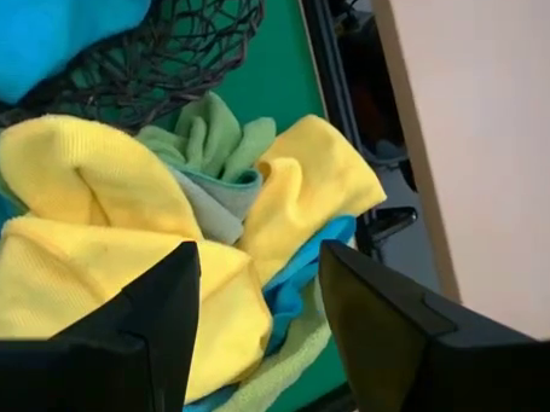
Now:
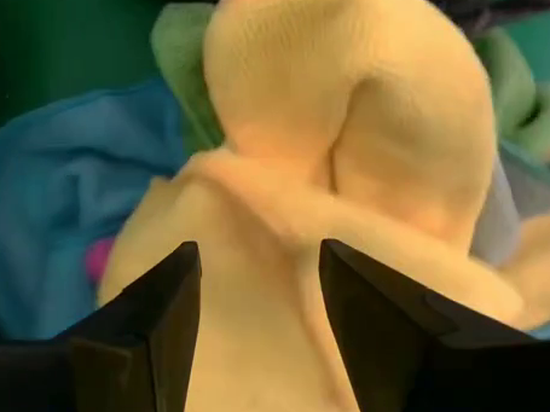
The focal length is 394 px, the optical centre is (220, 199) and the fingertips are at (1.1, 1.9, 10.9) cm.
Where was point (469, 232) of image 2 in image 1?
[194, 225]
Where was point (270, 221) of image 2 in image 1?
[52, 250]
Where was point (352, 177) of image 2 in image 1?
[113, 210]
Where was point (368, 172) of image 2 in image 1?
[118, 206]
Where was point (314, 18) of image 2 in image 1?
[42, 143]
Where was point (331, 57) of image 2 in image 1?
[56, 160]
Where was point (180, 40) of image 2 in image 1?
out of view
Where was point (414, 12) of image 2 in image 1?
[87, 133]
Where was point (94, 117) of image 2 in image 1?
out of view
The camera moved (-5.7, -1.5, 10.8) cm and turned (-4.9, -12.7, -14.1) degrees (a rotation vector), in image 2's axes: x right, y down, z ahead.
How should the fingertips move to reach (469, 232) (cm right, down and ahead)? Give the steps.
In image 1: (194, 225)
Lens distortion: small
Without the rotation = (194, 225) rotated by (4.9, 12.7, 14.1) degrees = (280, 195)
Disparity in x = 280 − 469 = -189 px
Pixels from centre = 280 − 220 = 60 px
Depth = (focal length × move right − pixels from centre × move ahead) ÷ disparity = (394 × (-5.7) − 60 × 10.8) ÷ (-189) = (-2245.8 − 648) ÷ (-189) = -2893.8 ÷ (-189) = 15.3 cm
Right of the camera = (x − centre x) × depth ÷ focal length = (469 − 220) × 15.3 ÷ 394 = 9.7 cm
Down from the camera = (y − centre y) × depth ÷ focal length = (232 − 199) × 15.3 ÷ 394 = 1.3 cm
From the fingertips = (right, down, depth) − fingertips = (9.7, 1.3, 15.3) − (1.1, 1.9, 10.9) = (8.6, -0.6, 4.4) cm
Would closing now pinch that exact spot? no
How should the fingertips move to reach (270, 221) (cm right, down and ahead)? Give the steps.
In image 1: (52, 250)
Lens distortion: small
Without the rotation = (52, 250) rotated by (4.9, 12.7, 14.1) degrees = (145, 185)
Disparity in x = 145 − 270 = -125 px
Pixels from centre = 145 − 220 = -75 px
Depth = (focal length × move right − pixels from centre × move ahead) ÷ disparity = (394 × (-5.7) − (-75) × 10.8) ÷ (-125) = (-2245.8 − (-810)) ÷ (-125) = -1435.8 ÷ (-125) = 11.5 cm
Right of the camera = (x − centre x) × depth ÷ focal length = (270 − 220) × 11.5 ÷ 394 = 1.5 cm
Down from the camera = (y − centre y) × depth ÷ focal length = (221 − 199) × 11.5 ÷ 394 = 0.6 cm
From the fingertips = (right, down, depth) − fingertips = (1.5, 0.6, 11.5) − (1.1, 1.9, 10.9) = (0.4, -1.3, 0.6) cm
Would closing now pinch that exact spot? maybe
